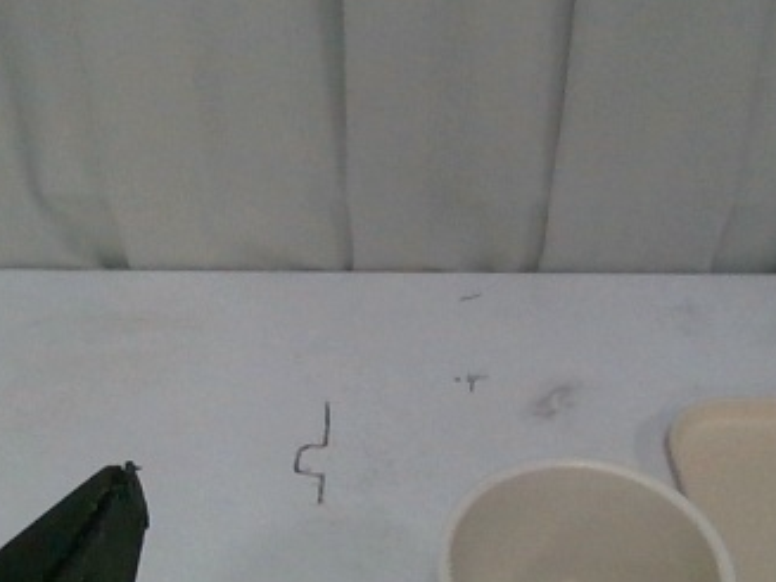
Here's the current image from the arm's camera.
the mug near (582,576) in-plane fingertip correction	55 millimetres to the right and 225 millimetres down
